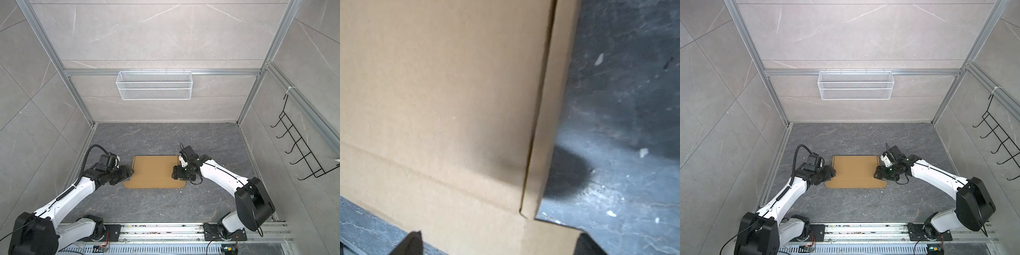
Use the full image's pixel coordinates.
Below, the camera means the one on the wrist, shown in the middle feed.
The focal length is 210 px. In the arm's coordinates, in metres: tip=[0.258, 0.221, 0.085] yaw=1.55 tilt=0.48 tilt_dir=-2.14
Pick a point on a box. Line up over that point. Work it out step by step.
Box: at (408, 51)
Going straight down, the gripper lands at: (521, 208)
Error right in the picture ~ -0.070 m
Error up in the picture ~ 0.083 m
Picture right, in the arm's axes = (cos(yaw), sin(yaw)) = (cos(1.55), sin(1.55)) = (0.021, 1.000)
Picture up, in the arm's axes = (-sin(yaw), cos(yaw)) = (-1.000, 0.021)
Move = error right * picture right + error up * picture up = -0.070 * (0.021, 1.000) + 0.083 * (-1.000, 0.021) = (-0.084, -0.068) m
Target = tip + move = (0.258, 0.221) + (-0.084, -0.068) = (0.174, 0.153) m
Length of the move = sqrt((-0.084)**2 + (-0.068)**2) = 0.108 m
Lined up already (within 0.02 m)? 0.108 >= 0.02, so no
